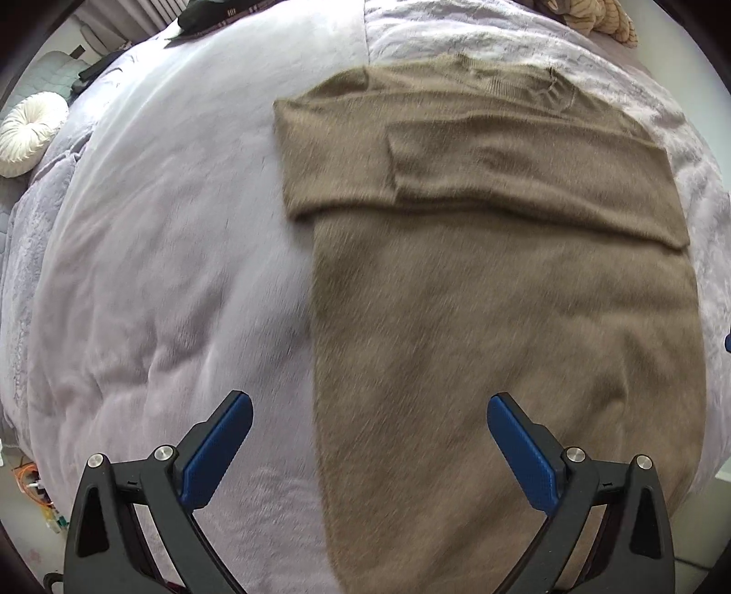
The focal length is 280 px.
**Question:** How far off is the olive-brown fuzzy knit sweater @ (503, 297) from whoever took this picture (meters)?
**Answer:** 0.173

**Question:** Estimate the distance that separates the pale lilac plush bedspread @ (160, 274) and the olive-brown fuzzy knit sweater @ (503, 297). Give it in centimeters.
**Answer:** 27.4

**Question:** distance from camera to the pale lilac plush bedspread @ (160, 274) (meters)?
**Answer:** 0.198

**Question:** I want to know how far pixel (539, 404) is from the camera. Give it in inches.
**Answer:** 6.2

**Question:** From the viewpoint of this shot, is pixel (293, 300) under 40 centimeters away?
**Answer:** yes

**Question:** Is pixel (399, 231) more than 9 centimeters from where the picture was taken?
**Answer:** yes

